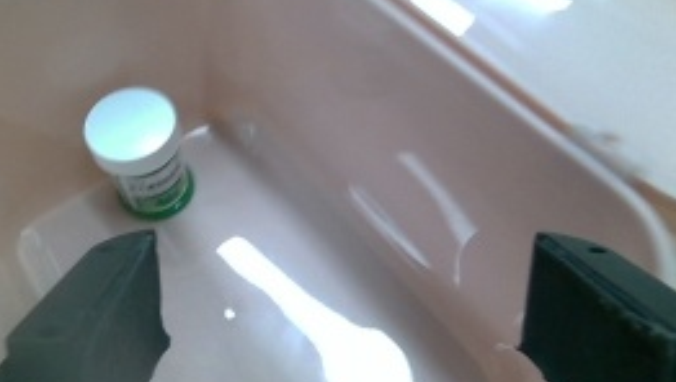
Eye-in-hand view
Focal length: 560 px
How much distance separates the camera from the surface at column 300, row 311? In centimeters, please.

Roughly 25.0 centimeters from the viewpoint.

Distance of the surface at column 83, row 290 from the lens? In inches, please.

Its depth is about 3.0 inches.

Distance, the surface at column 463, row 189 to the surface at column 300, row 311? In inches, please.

approx 3.7 inches

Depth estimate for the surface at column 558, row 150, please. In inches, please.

Depth: 5.9 inches.

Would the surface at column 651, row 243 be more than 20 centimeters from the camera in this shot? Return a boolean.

False

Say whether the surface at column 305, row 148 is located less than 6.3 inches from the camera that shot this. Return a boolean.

False

